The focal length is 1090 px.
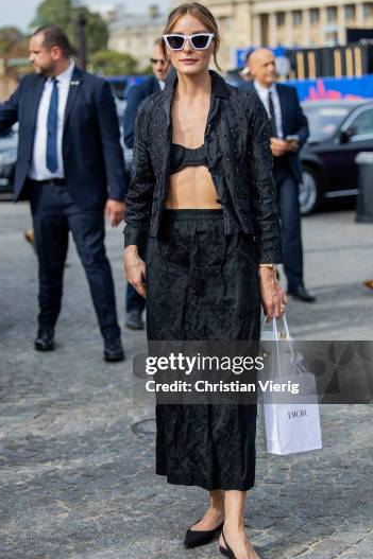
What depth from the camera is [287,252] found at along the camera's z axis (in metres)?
8.64

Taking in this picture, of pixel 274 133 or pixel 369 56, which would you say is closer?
pixel 274 133

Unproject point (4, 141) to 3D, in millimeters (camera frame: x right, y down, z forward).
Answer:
(-2984, -2268, 17835)

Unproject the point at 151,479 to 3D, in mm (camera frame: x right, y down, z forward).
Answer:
(-149, 853, 4637)

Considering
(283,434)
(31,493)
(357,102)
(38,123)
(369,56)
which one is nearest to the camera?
(283,434)

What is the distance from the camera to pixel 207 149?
12.4ft

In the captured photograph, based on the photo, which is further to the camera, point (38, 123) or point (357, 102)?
point (357, 102)

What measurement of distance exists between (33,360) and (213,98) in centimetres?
343

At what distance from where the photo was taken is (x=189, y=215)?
384 cm

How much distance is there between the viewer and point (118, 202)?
263 inches

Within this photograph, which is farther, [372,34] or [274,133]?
[372,34]

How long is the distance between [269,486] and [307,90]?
2460cm

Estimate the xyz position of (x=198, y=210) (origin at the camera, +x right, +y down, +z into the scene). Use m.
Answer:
(0.04, -0.24, 3.83)

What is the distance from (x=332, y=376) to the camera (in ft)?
20.8

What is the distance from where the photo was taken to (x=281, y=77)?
3536 centimetres

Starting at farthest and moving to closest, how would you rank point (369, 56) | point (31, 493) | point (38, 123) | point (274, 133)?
point (369, 56) > point (274, 133) > point (38, 123) > point (31, 493)

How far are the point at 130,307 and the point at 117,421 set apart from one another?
2315mm

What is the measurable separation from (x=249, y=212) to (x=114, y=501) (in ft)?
4.54

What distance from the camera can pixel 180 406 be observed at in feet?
12.7

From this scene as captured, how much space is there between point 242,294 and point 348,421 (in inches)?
72.1

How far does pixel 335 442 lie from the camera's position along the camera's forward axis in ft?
16.6

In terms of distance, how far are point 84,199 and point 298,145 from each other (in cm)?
230

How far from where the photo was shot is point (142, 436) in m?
5.24
